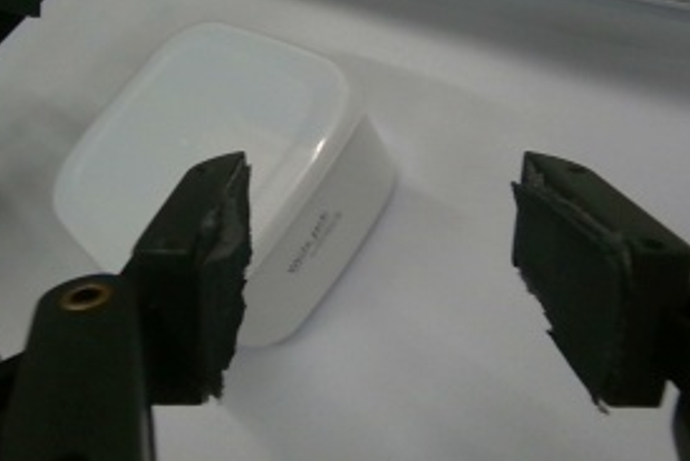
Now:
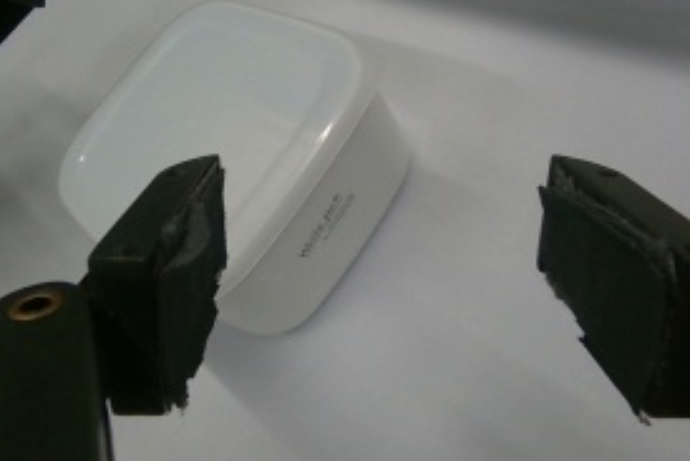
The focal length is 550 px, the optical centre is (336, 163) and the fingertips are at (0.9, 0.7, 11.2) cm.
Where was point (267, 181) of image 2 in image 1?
[261, 196]
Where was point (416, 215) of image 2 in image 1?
[400, 231]
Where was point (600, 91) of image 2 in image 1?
[577, 115]
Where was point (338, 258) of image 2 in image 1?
[325, 272]
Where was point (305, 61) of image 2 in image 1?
[297, 83]
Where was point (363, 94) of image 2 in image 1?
[352, 115]
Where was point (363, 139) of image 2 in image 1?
[351, 158]
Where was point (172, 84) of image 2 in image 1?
[168, 100]
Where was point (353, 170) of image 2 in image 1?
[340, 188]
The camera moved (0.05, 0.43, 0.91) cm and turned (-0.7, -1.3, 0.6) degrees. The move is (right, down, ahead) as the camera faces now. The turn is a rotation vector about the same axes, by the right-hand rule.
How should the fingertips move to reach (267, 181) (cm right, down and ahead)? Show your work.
In image 1: (261, 196)
Lens distortion: small
Corrected for the turn = (261, 196) rotated by (0.7, 1.3, -0.6) degrees = (274, 190)
Parallax in y = 190 - 181 = 9 px, too small to triangulate
Estimated depth ~ 17.8 cm
Right of the camera = (x - centre x) * depth / focal length = (267 - 336) * 17.8 / 550 = -2.2 cm
Down from the camera = (y - centre y) * depth / focal length = (181 - 163) * 17.8 / 550 = 0.6 cm
Offset = (right, down, depth) - fingertips = (-2.2, 0.6, 17.8) - (0.9, 0.7, 11.2) = (-3.1, -0.1, 6.6) cm
Would the fingertips close on that exact spot? no
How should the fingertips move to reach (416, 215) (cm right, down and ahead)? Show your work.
In image 1: (400, 231)
Lens distortion: small
Corrected for the turn = (400, 231) rotated by (0.7, 1.3, -0.6) degrees = (413, 224)
Parallax in y = 224 - 215 = 9 px, too small to triangulate
Estimated depth ~ 22.3 cm
Right of the camera = (x - centre x) * depth / focal length = (416 - 336) * 22.3 / 550 = 3.2 cm
Down from the camera = (y - centre y) * depth / focal length = (215 - 163) * 22.3 / 550 = 2.1 cm
Offset = (right, down, depth) - fingertips = (3.2, 2.1, 22.3) - (0.9, 0.7, 11.2) = (2.3, 1.4, 11.1) cm
Would the fingertips close on that exact spot? no
